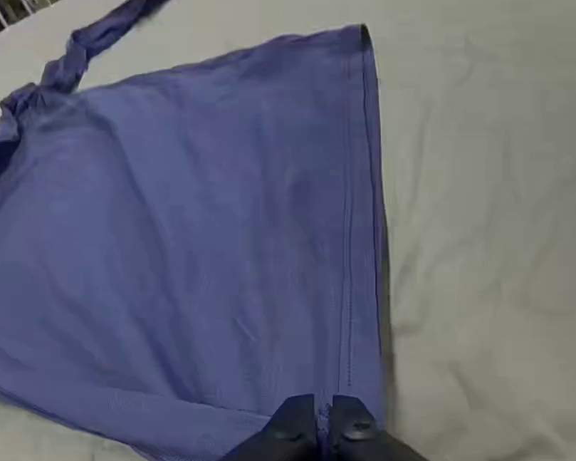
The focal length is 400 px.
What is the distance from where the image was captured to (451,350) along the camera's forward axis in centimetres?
18.2

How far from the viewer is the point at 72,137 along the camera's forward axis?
0.397 metres

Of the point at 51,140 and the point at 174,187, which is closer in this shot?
the point at 174,187

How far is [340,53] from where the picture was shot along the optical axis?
0.349 meters

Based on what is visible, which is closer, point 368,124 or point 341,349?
point 341,349

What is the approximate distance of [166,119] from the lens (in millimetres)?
358

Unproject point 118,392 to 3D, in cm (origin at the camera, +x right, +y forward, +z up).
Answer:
(-9.8, 20.8, -9.1)

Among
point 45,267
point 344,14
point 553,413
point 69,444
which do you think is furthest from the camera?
point 344,14

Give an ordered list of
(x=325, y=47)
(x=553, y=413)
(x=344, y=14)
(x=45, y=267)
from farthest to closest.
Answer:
1. (x=344, y=14)
2. (x=325, y=47)
3. (x=45, y=267)
4. (x=553, y=413)

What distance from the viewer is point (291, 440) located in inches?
3.26

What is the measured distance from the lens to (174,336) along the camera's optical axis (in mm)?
226

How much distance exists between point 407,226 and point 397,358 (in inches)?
3.10

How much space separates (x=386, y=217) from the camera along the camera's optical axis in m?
0.236

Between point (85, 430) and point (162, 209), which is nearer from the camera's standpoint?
point (85, 430)

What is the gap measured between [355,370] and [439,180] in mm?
129

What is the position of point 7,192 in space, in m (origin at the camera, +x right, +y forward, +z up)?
(-0.312, 0.381, 0.041)

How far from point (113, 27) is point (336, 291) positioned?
1.873 feet

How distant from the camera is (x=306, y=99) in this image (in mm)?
320

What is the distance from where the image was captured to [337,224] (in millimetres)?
241

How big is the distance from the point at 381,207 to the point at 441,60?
0.166m

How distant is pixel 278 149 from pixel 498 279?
0.578 feet

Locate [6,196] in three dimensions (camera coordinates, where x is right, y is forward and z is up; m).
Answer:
(-0.309, 0.377, 0.036)

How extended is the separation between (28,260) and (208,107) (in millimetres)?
207
